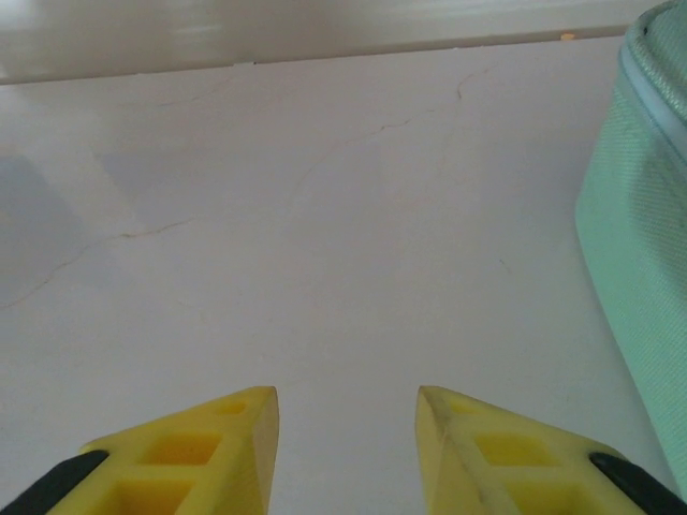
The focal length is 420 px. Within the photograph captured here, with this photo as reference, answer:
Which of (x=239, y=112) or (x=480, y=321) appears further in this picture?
(x=239, y=112)

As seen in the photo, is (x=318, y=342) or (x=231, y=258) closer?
(x=318, y=342)

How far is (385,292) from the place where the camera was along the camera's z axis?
207 millimetres

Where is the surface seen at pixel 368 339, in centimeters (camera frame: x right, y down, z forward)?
(1.2, 3.7, 19.1)

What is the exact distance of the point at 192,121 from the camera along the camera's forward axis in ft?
1.164

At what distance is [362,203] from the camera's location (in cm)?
25.2

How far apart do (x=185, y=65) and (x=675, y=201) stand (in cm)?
47.9

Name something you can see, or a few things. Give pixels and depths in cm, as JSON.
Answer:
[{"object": "mint case", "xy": [633, 247], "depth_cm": 15.1}]

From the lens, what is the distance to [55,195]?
315 mm

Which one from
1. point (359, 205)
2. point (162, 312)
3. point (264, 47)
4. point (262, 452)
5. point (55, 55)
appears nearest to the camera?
point (262, 452)

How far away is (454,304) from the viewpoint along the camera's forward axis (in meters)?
0.196

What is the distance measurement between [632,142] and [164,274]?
230mm

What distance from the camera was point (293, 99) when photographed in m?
0.352

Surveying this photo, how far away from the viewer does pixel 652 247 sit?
139 mm

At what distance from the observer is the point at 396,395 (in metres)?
0.172

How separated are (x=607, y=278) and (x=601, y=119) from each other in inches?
5.77

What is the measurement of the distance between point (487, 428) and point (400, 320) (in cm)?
12.4

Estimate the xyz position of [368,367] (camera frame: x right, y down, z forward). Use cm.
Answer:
(1.2, 4.8, 18.2)
